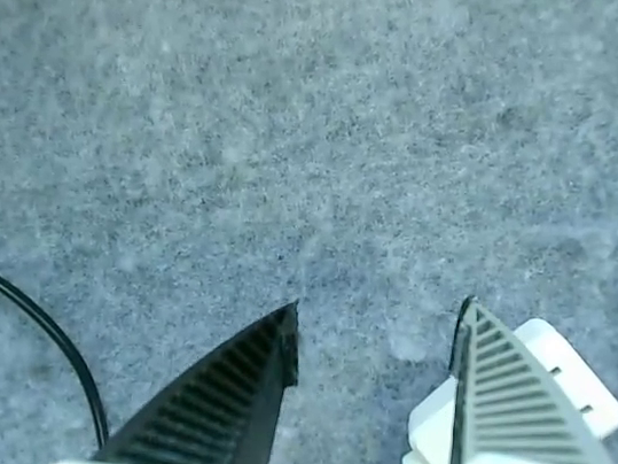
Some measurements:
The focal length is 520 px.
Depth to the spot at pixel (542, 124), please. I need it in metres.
0.148 metres
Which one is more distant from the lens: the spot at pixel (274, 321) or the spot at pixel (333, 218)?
the spot at pixel (333, 218)
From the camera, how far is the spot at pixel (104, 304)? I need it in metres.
0.169 metres
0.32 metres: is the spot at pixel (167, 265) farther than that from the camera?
no
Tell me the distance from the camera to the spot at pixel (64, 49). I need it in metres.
0.174 metres
